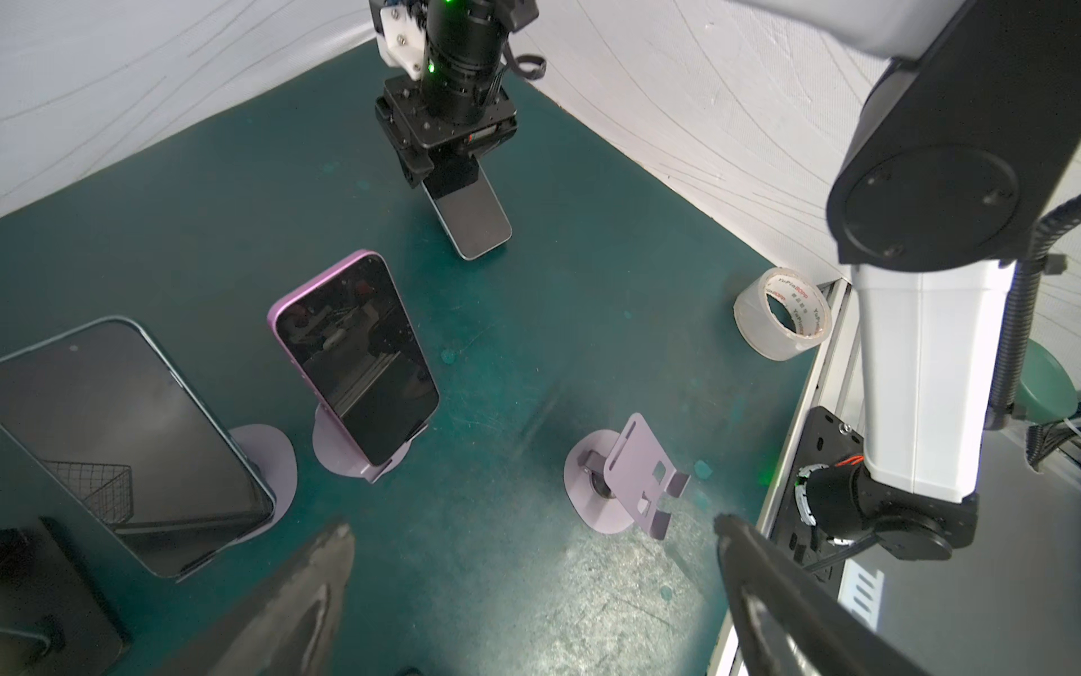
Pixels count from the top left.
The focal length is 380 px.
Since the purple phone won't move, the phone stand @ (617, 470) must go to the left in the image to meet it.
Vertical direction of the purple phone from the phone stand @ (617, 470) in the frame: up
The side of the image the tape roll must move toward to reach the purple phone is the left.
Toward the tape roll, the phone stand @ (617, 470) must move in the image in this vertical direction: up.
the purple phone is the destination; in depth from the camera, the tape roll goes closer
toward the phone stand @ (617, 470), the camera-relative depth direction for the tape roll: closer
